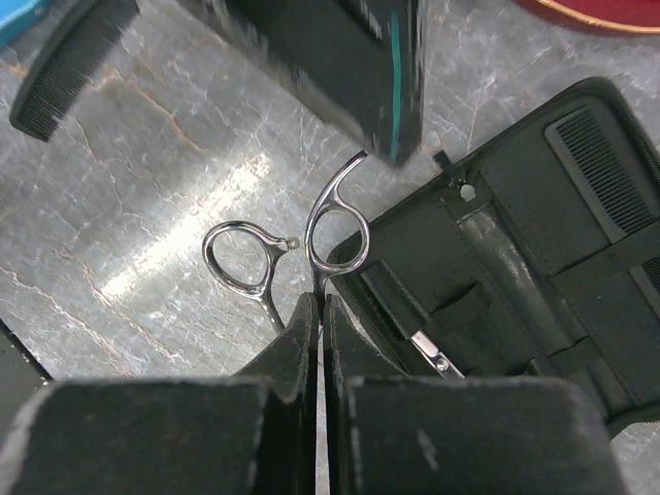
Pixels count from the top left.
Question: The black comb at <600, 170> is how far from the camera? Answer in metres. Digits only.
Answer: 0.249

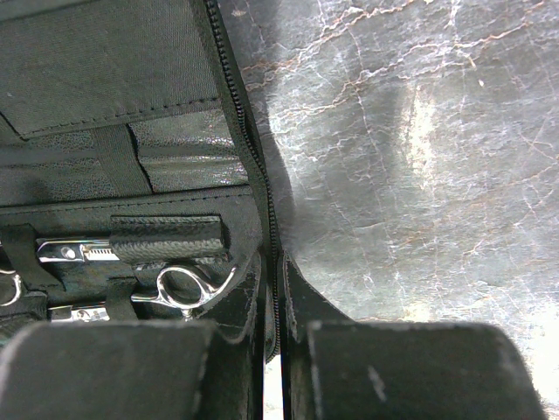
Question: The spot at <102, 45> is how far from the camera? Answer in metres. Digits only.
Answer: 0.112

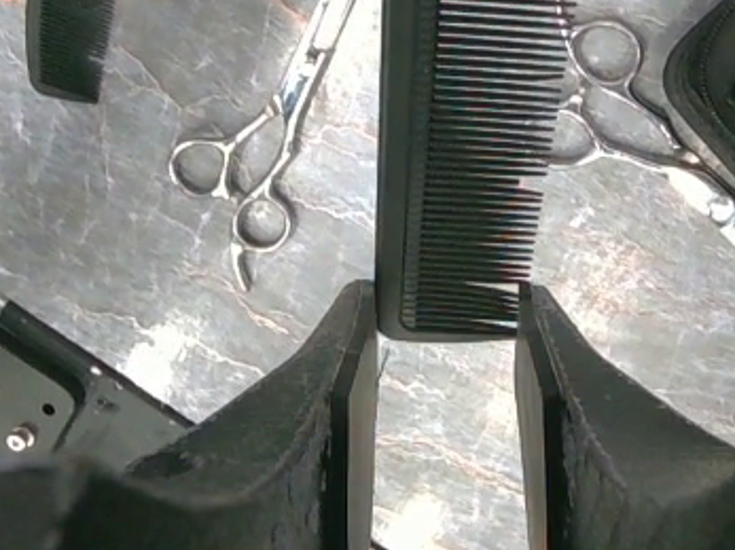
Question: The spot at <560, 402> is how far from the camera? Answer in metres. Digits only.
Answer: 0.091

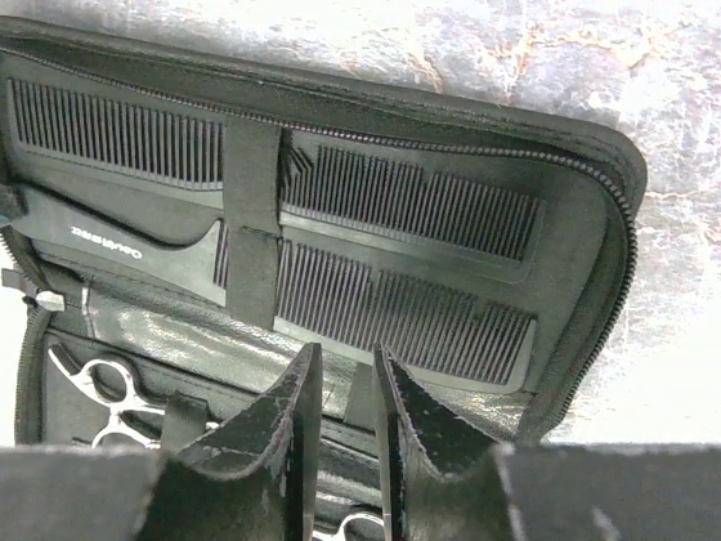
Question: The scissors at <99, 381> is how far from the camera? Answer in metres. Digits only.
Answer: 0.217

